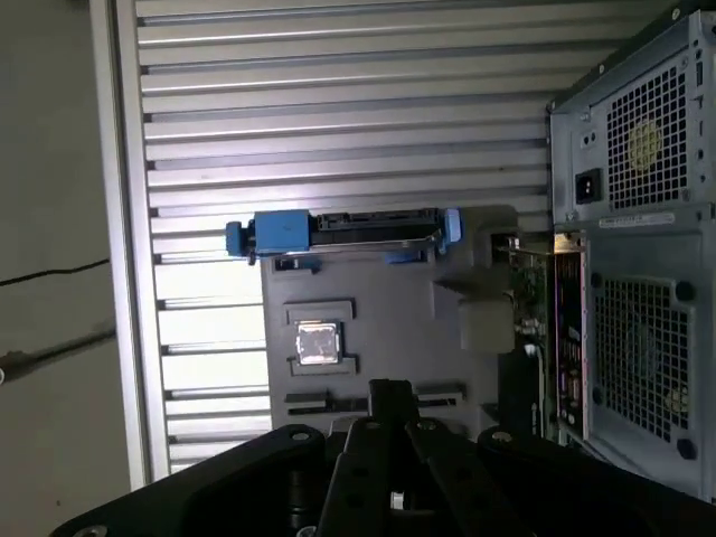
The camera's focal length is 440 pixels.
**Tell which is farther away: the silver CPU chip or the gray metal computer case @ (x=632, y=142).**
silver CPU chip

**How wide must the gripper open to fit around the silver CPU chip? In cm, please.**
3.4

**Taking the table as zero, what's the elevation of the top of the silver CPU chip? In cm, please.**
2.0

